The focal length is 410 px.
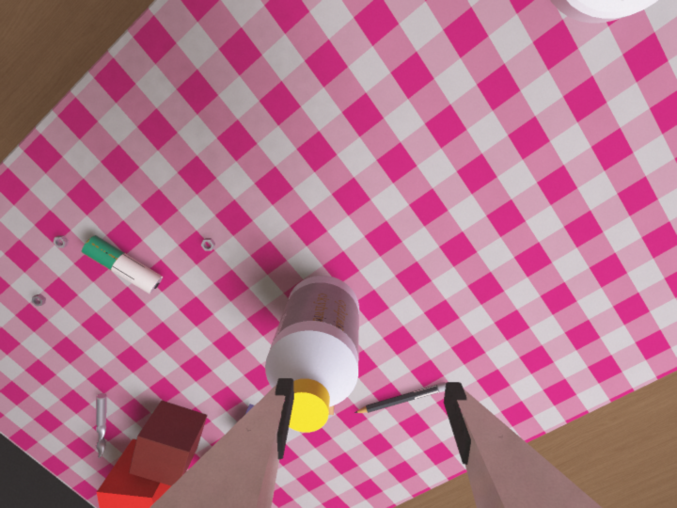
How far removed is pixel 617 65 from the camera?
28.9 centimetres

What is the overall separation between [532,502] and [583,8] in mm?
291

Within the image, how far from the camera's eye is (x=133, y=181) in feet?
1.107

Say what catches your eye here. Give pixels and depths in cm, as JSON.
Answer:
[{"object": "block", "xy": [167, 443], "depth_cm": 37.5}, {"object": "nut", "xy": [204, 244], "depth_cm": 35.1}, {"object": "bottle", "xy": [317, 349], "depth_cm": 26.6}, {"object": "battery", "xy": [121, 263], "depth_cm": 34.6}, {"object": "pencil", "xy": [402, 398], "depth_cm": 39.2}]

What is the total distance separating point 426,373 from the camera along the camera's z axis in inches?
15.29

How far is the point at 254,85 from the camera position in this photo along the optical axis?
0.306 meters

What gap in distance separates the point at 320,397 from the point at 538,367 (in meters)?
0.240

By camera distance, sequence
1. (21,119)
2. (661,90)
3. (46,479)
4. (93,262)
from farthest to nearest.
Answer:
(21,119)
(46,479)
(93,262)
(661,90)

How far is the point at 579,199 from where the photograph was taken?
0.323 m

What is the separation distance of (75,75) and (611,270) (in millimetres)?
1190

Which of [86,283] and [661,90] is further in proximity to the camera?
[86,283]

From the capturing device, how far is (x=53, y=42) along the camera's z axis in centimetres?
98.4

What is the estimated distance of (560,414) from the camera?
39.6cm

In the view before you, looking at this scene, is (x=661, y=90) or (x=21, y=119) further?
(x=21, y=119)

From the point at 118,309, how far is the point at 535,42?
1.341 ft

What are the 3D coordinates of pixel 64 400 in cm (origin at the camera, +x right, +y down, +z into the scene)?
(-28.4, 15.2, 42.4)

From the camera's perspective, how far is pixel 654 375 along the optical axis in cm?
37.6

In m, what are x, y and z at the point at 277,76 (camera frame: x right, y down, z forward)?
(-0.045, -0.132, 0.303)
